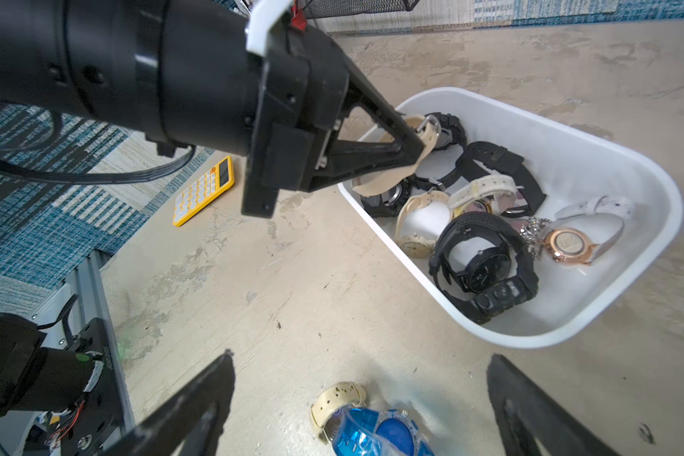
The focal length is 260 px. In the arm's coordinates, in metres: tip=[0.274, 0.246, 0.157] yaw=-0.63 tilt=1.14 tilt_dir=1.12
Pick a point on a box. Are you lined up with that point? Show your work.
Box: pixel (553, 340)
Spot straight below the gripper: (429, 405)
Error right in the picture: about 0.083 m
Error up in the picture: about 0.022 m
Picture right, in the arm's axes = (cos(yaw), sin(yaw)) = (cos(-0.63), sin(-0.63)) = (0.808, -0.589)
Picture up, in the arm's axes = (-sin(yaw), cos(yaw)) = (0.589, 0.808)
Move = error right * picture right + error up * picture up = 0.083 * (0.808, -0.589) + 0.022 * (0.589, 0.808) = (0.080, -0.031) m
Goal = tip + move = (0.274, 0.246) + (0.080, -0.031) = (0.354, 0.215) m
Length of the move = sqrt(0.080^2 + (-0.031)^2) = 0.086 m
Lined up (within 0.02 m)? 0.086 >= 0.02, so no
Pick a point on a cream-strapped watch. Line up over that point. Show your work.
Cream-strapped watch: pixel (336, 397)
Spot straight below the gripper: (429, 405)
Error right in the picture: about -0.058 m
Error up in the picture: about 0.002 m
Picture right, in the arm's axes = (cos(yaw), sin(yaw)) = (cos(-0.63), sin(-0.63)) = (0.808, -0.589)
Picture up, in the arm's axes = (-sin(yaw), cos(yaw)) = (0.589, 0.808)
Move = error right * picture right + error up * picture up = -0.058 * (0.808, -0.589) + 0.002 * (0.589, 0.808) = (-0.046, 0.036) m
Goal = tip + move = (0.274, 0.246) + (-0.046, 0.036) = (0.228, 0.282) m
Length of the move = sqrt((-0.046)^2 + 0.036^2) = 0.058 m
Lined up before moving (within 0.02 m)? 0.058 >= 0.02, so no
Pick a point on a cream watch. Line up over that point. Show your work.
Cream watch: pixel (382, 183)
Spot straight below the gripper: (429, 405)
Error right in the picture: about 0.003 m
Error up in the picture: about 0.120 m
Picture right, in the arm's axes = (cos(yaw), sin(yaw)) = (cos(-0.63), sin(-0.63)) = (0.808, -0.589)
Picture up, in the arm's axes = (-sin(yaw), cos(yaw)) = (0.589, 0.808)
Move = error right * picture right + error up * picture up = 0.003 * (0.808, -0.589) + 0.120 * (0.589, 0.808) = (0.073, 0.095) m
Goal = tip + move = (0.274, 0.246) + (0.073, 0.095) = (0.347, 0.341) m
Length of the move = sqrt(0.073^2 + 0.095^2) = 0.120 m
Lined up before moving (within 0.02 m)? 0.120 >= 0.02, so no
